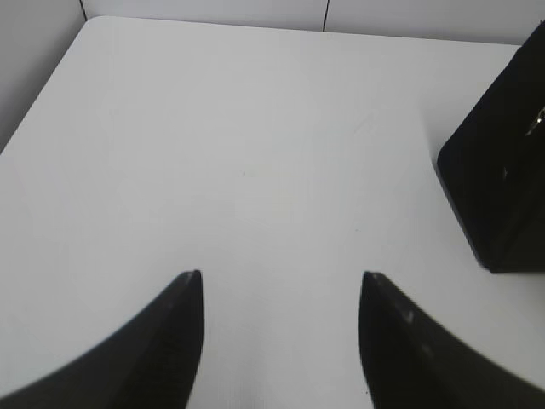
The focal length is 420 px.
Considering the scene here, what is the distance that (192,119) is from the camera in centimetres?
48.4

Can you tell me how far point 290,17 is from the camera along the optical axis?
0.64 m

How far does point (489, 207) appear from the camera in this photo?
1.213 feet

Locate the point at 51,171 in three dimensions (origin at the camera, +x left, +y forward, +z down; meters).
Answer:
(0.216, 0.414, -0.018)

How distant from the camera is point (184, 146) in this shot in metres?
0.45

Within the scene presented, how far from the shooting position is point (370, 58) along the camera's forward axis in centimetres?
60.9

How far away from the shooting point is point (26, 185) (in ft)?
1.31

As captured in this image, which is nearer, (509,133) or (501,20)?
(509,133)

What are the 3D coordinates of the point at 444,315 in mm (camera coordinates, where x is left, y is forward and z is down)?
(-140, 343, 102)

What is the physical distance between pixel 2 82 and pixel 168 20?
254 millimetres

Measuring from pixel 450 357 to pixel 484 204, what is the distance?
34.0 centimetres

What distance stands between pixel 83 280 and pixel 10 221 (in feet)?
0.31

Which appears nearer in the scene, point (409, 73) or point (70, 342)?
point (70, 342)

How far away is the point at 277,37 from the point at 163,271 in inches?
16.35

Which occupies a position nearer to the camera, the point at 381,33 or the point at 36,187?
the point at 36,187

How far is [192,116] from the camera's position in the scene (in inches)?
19.25

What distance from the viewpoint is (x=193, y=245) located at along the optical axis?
36.9cm

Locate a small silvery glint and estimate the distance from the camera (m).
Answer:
[536,122], 0.322 m
